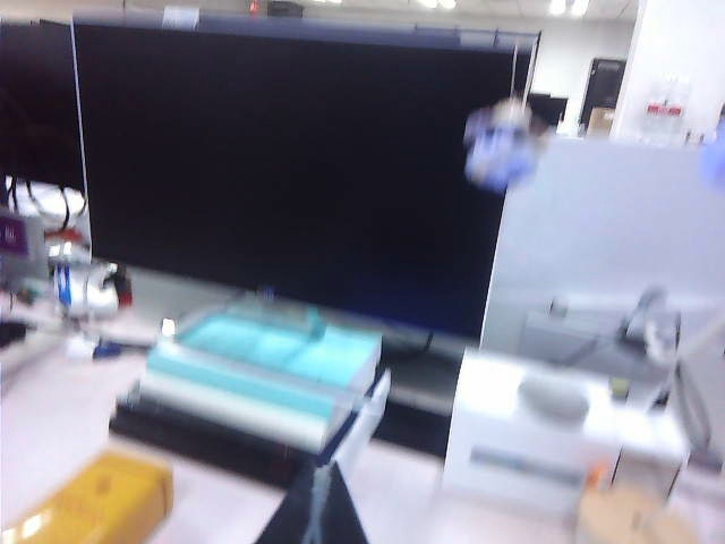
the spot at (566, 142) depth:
73 centimeters
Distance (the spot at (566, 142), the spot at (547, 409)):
38 centimeters
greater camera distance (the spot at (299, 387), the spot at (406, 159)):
the spot at (299, 387)
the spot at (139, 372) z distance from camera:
80 centimeters
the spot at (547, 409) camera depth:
54 centimeters
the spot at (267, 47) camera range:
54 centimeters
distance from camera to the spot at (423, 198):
53 centimeters
